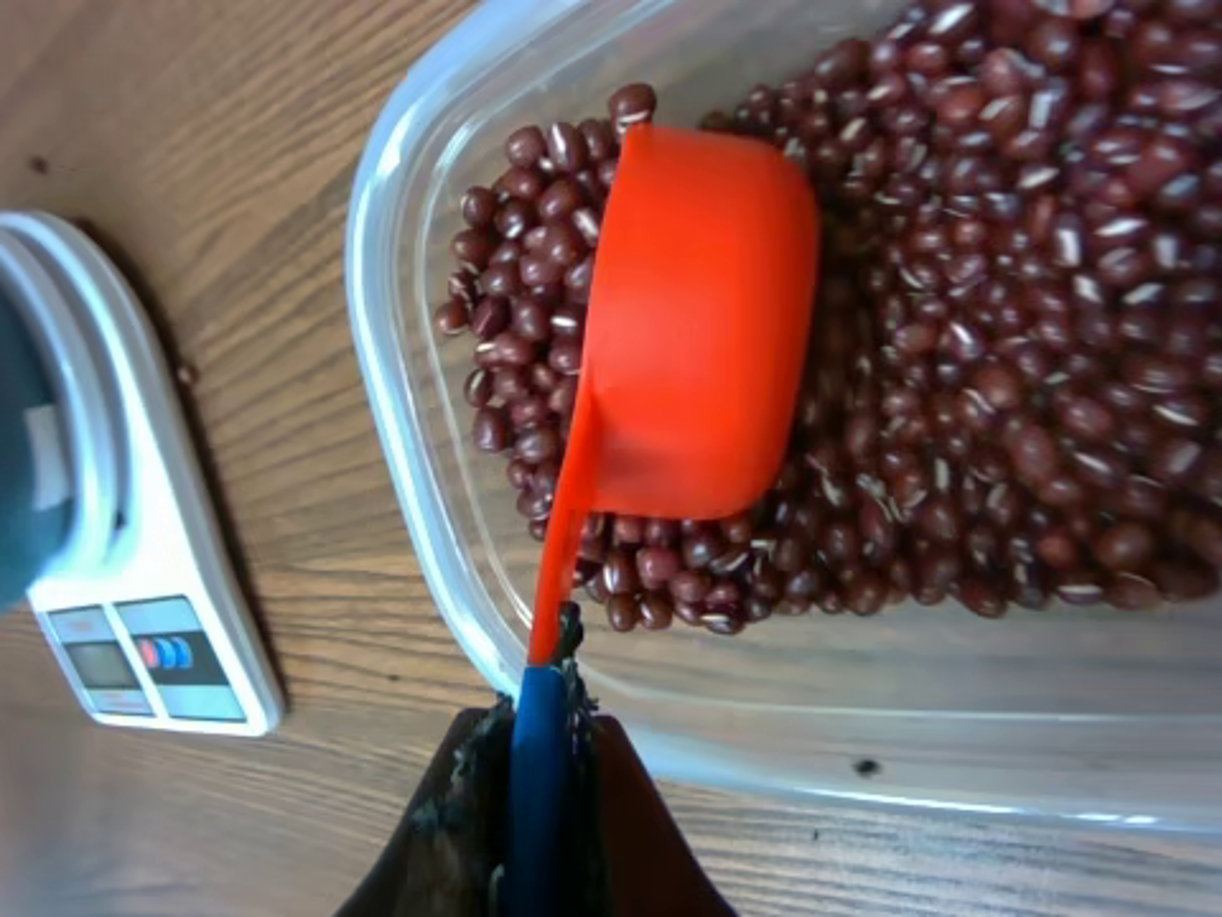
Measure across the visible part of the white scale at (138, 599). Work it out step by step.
Real span ≈ 21.4 cm
Edge pixels: (9, 213), (182, 730)
Span in pixels = √((182 − 9)² + (730 − 213)²) = 545 px
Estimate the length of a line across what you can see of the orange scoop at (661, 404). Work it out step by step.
Real span ≈ 3.0 cm
Edge pixels: (580, 390), (788, 428)
Span in pixels = √((788 − 580)² + (428 − 390)²) = 211 px
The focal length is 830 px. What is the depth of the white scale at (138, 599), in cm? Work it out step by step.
Depth = focal length × real span ÷ span in pixels = 830 × 21.4 ÷ 545 = 32.6 cm
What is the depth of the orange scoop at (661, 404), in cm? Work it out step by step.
Depth = focal length × real span ÷ span in pixels = 830 × 3.0 ÷ 211 = 11.8 cm
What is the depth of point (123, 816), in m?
0.444
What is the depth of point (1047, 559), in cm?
11.8
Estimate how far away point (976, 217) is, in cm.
11.7
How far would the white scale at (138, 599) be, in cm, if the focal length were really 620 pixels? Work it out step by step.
Depth = focal length × real span ÷ span in pixels = 620 × 21.4 ÷ 545 = 24.3 cm
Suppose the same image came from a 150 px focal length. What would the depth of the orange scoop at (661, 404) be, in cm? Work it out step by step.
Depth = focal length × real span ÷ span in pixels = 150 × 3.0 ÷ 211 = 2.1 cm
